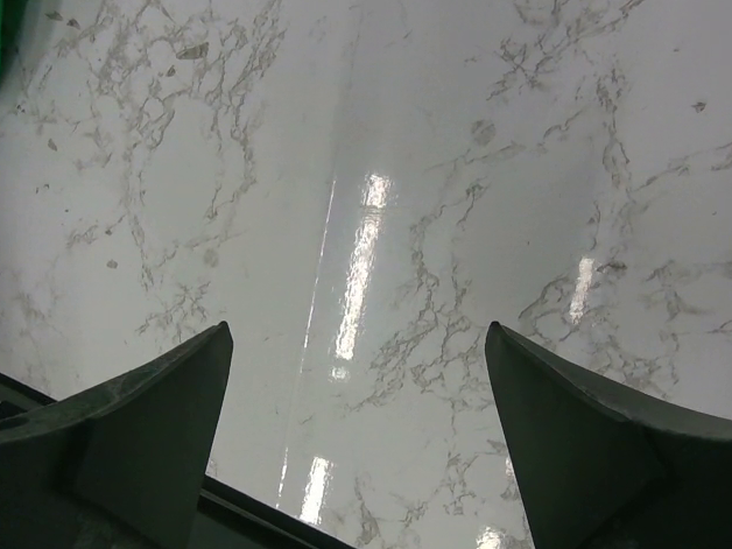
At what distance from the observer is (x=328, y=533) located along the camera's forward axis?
31.6cm

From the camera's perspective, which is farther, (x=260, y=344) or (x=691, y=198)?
(x=260, y=344)

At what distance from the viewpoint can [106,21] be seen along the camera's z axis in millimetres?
311

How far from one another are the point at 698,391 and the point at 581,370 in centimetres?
17.2

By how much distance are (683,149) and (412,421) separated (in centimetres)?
20.3

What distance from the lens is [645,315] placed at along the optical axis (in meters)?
0.228

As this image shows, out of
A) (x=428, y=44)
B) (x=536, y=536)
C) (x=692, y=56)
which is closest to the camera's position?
(x=536, y=536)

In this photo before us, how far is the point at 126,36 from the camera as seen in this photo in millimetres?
307

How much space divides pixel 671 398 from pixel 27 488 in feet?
0.867

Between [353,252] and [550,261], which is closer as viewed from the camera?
[550,261]

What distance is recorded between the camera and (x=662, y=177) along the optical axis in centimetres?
21.6

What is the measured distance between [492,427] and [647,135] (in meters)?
0.173

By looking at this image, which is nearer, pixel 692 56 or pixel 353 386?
pixel 692 56

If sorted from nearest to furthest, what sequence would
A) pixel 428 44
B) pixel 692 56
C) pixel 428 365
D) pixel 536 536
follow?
pixel 536 536, pixel 692 56, pixel 428 44, pixel 428 365

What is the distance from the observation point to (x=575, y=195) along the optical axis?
0.230 metres

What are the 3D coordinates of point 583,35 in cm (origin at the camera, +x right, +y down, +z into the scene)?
(10.5, -11.5, 21.8)

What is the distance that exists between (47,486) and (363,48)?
25.1cm

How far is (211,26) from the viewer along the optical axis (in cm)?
28.4

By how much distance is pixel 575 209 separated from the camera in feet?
0.758

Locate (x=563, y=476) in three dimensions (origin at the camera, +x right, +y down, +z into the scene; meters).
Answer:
(0.041, 0.042, 0.094)

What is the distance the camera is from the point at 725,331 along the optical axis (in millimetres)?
217

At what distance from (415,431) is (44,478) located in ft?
0.788

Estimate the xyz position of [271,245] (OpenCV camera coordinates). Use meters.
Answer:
(-0.061, -0.019, 0.294)
